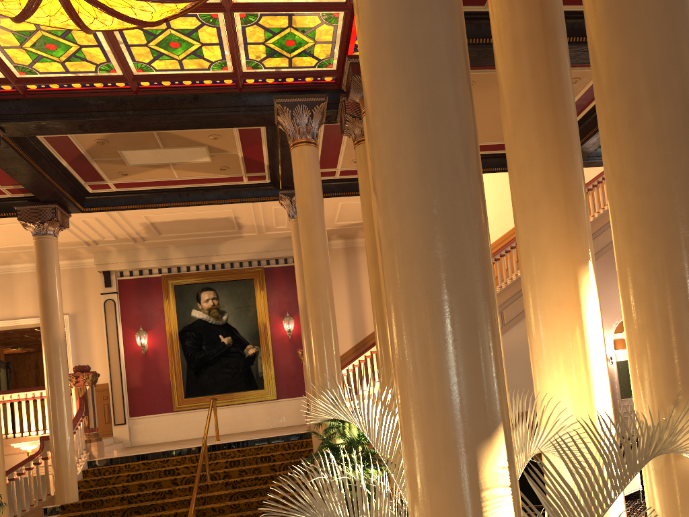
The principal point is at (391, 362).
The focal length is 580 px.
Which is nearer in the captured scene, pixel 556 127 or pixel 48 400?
pixel 556 127

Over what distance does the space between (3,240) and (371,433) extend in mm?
13503

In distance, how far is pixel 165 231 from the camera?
1321cm

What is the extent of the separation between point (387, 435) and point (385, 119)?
1.11 metres

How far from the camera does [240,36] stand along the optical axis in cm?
640

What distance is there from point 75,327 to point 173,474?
651cm

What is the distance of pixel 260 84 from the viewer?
24.3ft

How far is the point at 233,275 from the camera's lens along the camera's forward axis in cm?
1500

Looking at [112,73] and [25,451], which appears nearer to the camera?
[112,73]

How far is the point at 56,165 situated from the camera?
29.2ft

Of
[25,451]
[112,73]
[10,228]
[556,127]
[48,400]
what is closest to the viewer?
[556,127]

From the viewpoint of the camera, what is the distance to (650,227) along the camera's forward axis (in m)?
1.89

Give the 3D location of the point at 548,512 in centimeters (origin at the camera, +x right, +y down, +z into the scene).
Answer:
(56, 52, 204)

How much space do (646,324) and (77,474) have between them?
414 inches

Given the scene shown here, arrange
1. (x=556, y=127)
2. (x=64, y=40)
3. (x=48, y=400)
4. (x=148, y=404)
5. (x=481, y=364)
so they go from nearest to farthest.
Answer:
1. (x=481, y=364)
2. (x=556, y=127)
3. (x=64, y=40)
4. (x=48, y=400)
5. (x=148, y=404)

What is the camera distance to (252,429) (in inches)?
585

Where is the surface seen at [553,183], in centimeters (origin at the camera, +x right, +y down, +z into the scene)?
(73, -82, 268)

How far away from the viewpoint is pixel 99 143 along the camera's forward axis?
8492mm

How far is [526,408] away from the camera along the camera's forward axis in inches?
490

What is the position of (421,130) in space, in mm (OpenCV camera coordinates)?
(81, -681, 1714)

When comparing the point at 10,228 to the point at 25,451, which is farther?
the point at 10,228

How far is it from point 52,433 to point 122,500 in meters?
1.59

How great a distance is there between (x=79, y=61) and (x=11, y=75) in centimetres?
80
